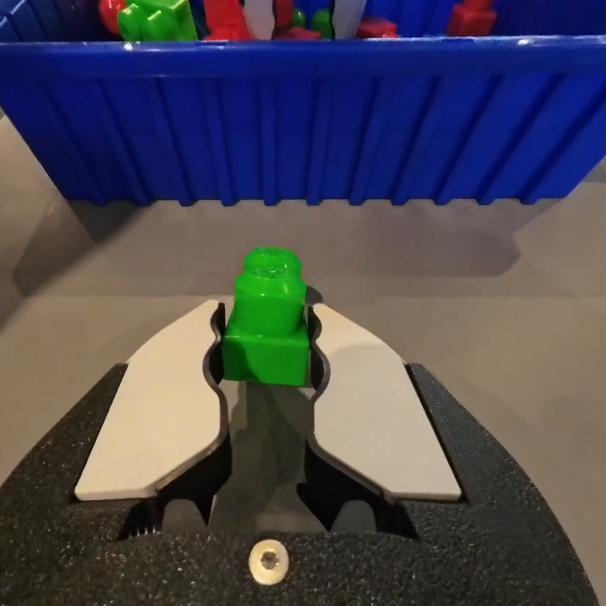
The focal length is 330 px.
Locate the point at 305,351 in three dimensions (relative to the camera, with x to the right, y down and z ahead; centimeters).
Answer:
(0.0, 1.7, 11.6)

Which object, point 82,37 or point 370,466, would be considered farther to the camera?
point 82,37

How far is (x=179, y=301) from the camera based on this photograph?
0.675 feet

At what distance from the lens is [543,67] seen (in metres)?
0.189

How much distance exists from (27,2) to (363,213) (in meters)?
0.267

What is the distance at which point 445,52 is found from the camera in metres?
0.179

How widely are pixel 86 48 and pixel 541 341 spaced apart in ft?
0.940

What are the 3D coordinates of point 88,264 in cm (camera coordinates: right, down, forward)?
(-14.7, -2.5, 21.7)

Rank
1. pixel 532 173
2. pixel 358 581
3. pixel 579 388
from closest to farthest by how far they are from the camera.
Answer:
pixel 358 581
pixel 579 388
pixel 532 173

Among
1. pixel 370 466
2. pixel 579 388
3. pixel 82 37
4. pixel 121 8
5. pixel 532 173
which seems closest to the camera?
pixel 370 466

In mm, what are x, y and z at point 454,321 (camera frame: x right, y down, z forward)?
(90, 13, 212)

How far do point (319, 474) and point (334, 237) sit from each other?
0.194 metres

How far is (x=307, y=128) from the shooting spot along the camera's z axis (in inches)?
8.50

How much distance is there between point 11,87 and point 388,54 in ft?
0.661

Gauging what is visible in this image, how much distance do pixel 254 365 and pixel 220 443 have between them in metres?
0.051

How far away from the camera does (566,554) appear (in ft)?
0.178

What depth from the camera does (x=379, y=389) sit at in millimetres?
85

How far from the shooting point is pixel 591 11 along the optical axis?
0.273 metres

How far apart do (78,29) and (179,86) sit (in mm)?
180

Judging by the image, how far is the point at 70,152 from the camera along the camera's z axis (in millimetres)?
212

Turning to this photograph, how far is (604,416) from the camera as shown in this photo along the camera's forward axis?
0.185 m

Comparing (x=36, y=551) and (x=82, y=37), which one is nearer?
(x=36, y=551)

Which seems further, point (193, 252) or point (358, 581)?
point (193, 252)
